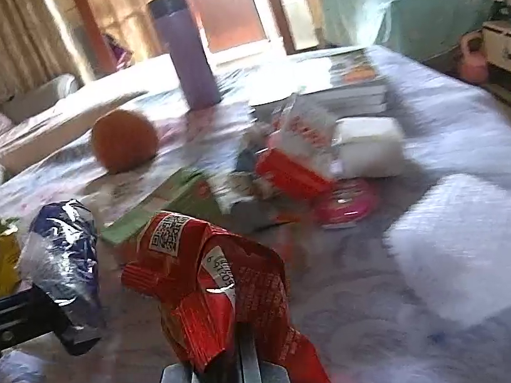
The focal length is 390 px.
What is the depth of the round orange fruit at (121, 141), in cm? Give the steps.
True size ≈ 8.8 cm
Endpoints: (93, 154), (155, 126)
Size in pixels = √((155 - 93)² + (154 - 126)²) = 68 px
Distance = focal length · true size / size in pixels = 390 · 8.8 / 68 = 50.5 cm
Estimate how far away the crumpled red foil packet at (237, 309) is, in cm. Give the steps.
True size ≈ 4.3 cm
Endpoints: (176, 355), (285, 273)
Size in pixels = √((285 - 176)² + (355 - 273)²) = 136 px
Distance = focal length · true size / size in pixels = 390 · 4.3 / 136 = 12.3 cm
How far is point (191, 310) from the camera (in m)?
0.115
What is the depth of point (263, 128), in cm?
31.9
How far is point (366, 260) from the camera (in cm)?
21.2
